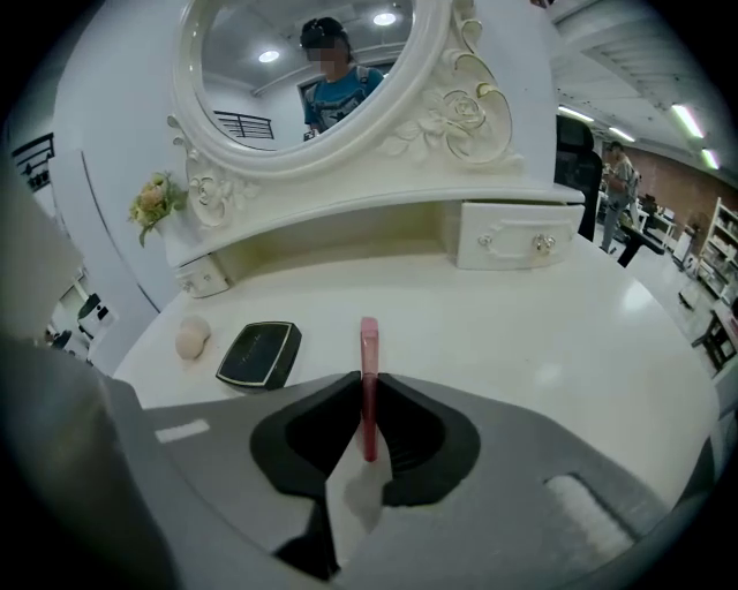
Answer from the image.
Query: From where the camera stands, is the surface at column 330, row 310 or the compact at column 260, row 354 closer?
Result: The compact at column 260, row 354
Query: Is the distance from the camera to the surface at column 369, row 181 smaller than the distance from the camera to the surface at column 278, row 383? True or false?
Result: False
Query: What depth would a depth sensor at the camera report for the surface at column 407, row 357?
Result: 12cm
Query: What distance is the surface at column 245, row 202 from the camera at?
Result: 29cm
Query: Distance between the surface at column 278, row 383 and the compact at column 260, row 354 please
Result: 3cm
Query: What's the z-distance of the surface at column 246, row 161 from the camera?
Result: 23cm
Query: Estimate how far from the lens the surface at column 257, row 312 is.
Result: 21cm
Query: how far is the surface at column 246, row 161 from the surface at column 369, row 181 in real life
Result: 23cm
